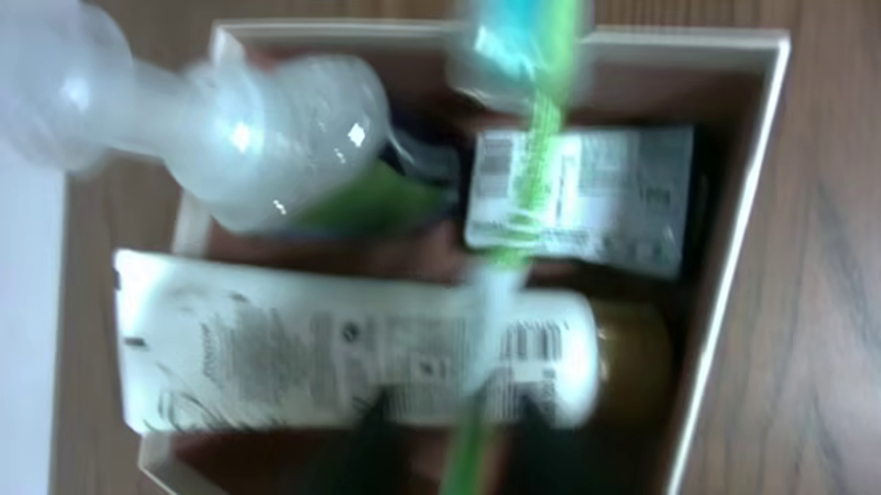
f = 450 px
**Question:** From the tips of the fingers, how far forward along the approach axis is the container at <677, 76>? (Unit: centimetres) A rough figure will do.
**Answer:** ~6cm

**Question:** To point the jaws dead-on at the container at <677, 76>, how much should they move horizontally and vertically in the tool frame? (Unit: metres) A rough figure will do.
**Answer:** 0.07m to the right and 0.06m up

